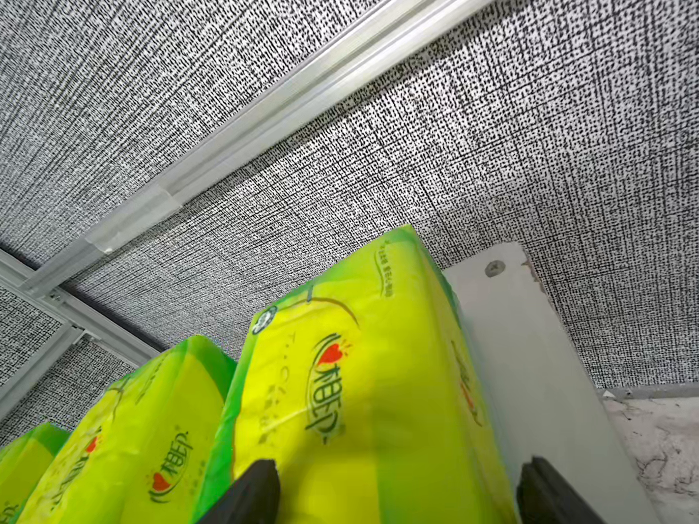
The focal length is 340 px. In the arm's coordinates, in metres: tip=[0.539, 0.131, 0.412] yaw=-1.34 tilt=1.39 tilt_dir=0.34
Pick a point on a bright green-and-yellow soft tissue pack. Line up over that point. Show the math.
Bright green-and-yellow soft tissue pack: at (347, 372)
Going straight down, the gripper lands at: (401, 482)
Error right in the picture ≈ -0.006 m
Error up in the picture ≈ 0.023 m
Picture right, in the arm's axes = (cos(yaw), sin(yaw)) = (cos(-1.34), sin(-1.34)) = (0.229, -0.973)
Picture up, in the arm's axes = (-sin(yaw), cos(yaw)) = (0.973, 0.229)
Move = error right * picture right + error up * picture up = -0.006 * (0.229, -0.973) + 0.023 * (0.973, 0.229) = (0.021, 0.011) m
Goal = tip + move = (0.539, 0.131) + (0.021, 0.011) = (0.560, 0.142) m
Length of the move = sqrt(0.021^2 + 0.011^2) = 0.024 m
Lined up already (within 0.02 m)? 0.024 >= 0.02, so no
